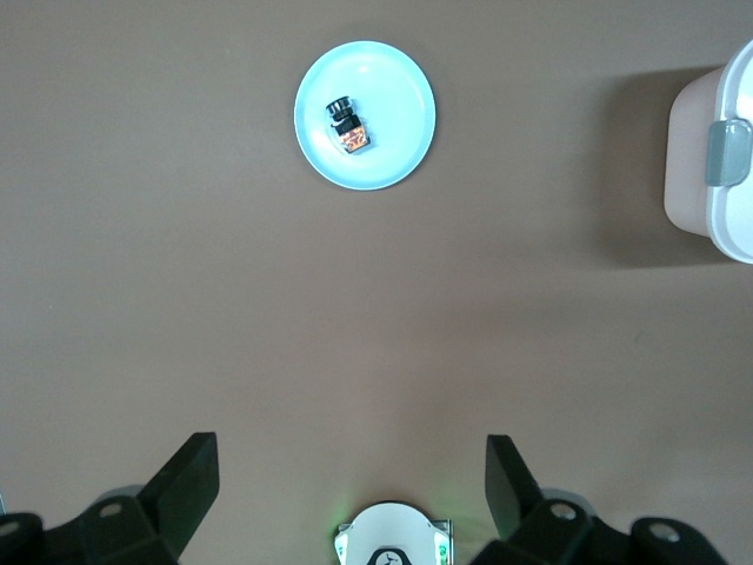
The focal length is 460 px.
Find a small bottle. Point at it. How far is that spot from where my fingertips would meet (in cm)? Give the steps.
Where the fingertips would meet: at (351, 460), depth: about 16.4 cm
Small bottle: at (351, 132), depth: about 58.8 cm
Ahead = object depth - fingertip depth = 58.8 - 16.4 = 42.4 cm
Right of the fingertips: about -2.7 cm
Down from the fingertips: about -26.3 cm
Distance = sqrt(ahead^2 + right^2 + down^2) = sqrt(42.4^2 + (-2.7)^2 + (-26.3)^2) = 50.0 cm
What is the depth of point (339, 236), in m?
0.650
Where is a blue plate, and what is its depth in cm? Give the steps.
Location: (388, 88)
Edge pixels: (364, 41), (364, 190)
Apparent size = 190 - 41 = 149 px
True size: about 18.6 cm
Distance = focal length * true size / apparent size = 460 * 18.6 / 149 = 57.4 cm
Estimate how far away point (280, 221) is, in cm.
64.8
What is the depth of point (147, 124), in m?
0.624
